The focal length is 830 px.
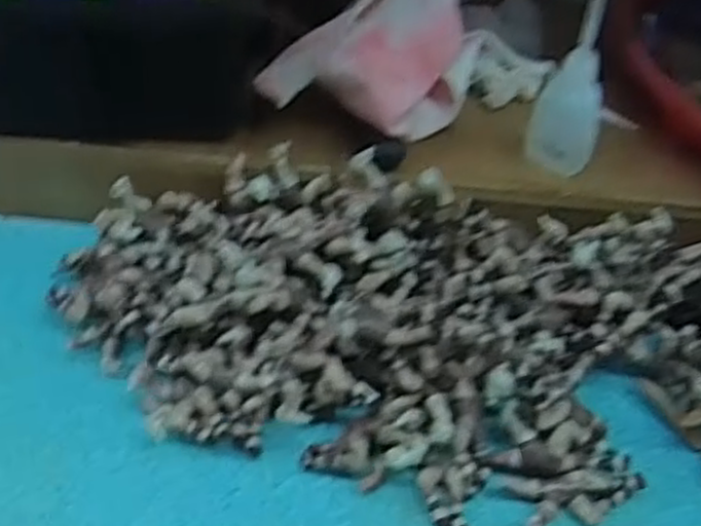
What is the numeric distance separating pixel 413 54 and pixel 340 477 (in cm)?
22.0

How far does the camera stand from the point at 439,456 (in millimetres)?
392

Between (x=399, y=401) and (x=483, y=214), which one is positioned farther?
(x=483, y=214)

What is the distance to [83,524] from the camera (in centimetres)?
37.6

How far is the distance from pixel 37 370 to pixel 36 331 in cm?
2.7

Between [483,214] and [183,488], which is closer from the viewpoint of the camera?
[183,488]

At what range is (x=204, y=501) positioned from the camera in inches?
15.16

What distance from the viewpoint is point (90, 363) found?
0.434 metres

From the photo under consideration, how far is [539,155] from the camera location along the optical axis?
455 millimetres

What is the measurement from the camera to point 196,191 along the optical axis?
18.64 inches

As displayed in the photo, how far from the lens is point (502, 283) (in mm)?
428

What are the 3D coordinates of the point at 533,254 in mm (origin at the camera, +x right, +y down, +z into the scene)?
(94, -3, 437)

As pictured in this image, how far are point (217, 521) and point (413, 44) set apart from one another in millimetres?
260

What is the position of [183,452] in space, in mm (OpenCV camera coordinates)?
(-84, 95, 401)

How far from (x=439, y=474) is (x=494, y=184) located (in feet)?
0.523

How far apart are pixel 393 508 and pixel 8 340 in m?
0.231

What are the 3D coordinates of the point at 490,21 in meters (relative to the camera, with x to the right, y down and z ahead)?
(0.081, -0.140, 0.507)

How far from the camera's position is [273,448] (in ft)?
1.320

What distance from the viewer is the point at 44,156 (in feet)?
1.553
